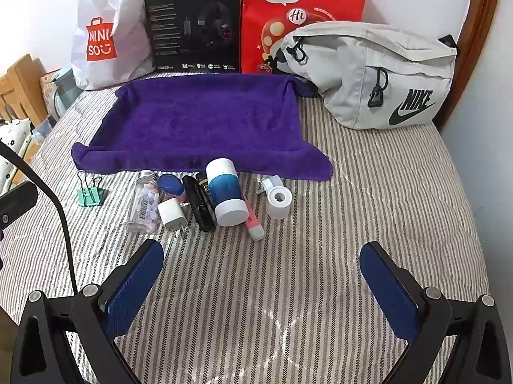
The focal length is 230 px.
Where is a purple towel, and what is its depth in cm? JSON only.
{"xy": [198, 115], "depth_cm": 37.9}
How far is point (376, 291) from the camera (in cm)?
8.5
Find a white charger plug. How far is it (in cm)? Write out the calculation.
Position in the image: (171, 215)
Opposite edges: (166, 200), (178, 230)
Apparent size = √((178 − 166)² + (230 − 200)²) = 32 px
True size ≈ 3.7 cm
Distance = focal length × true size / apparent size = 230 × 3.7 / 32 = 26.6 cm
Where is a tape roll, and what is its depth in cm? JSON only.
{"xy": [279, 200], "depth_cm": 27.2}
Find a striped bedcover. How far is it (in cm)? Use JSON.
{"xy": [370, 220], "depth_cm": 27.9}
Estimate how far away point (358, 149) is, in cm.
35.6
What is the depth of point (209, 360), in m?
0.171
